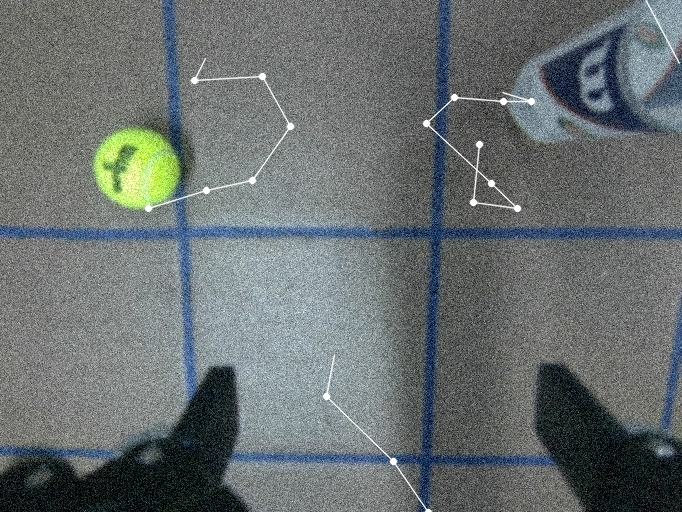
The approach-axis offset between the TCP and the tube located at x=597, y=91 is 0.157 meters.
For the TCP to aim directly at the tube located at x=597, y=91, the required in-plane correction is 0.129 meters right and 0.104 meters up.
